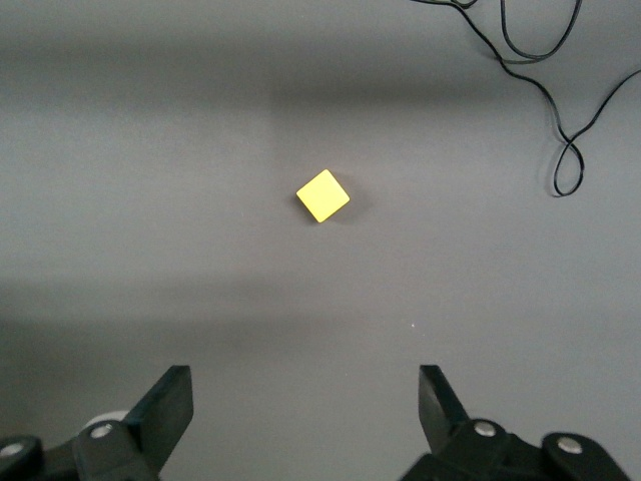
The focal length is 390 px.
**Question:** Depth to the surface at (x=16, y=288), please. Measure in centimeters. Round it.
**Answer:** 59 cm

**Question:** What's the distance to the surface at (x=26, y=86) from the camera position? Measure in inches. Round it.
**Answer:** 21 in

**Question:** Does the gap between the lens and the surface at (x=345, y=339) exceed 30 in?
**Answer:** No

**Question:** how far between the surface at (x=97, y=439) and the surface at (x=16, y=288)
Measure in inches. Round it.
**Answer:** 25 in

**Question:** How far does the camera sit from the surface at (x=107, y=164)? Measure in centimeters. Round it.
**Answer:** 55 cm

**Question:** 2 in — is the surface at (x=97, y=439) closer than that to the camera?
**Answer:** No

